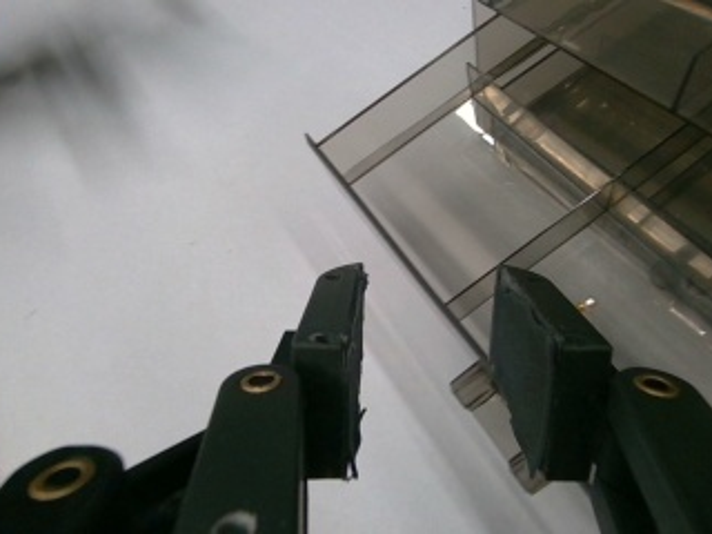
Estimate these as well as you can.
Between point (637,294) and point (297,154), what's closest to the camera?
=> Point (637,294), it seems.
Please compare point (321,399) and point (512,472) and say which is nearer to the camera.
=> Should be point (321,399).
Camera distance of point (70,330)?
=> Depth: 24.1 centimeters.
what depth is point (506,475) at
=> About 16.0 centimeters.
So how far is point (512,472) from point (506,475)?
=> Around 0.7 centimeters, point to point.
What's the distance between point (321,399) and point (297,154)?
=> ~20.5 centimeters
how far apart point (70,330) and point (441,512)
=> I'd say 19.3 centimeters.
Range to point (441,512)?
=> 16.0 centimeters from the camera.
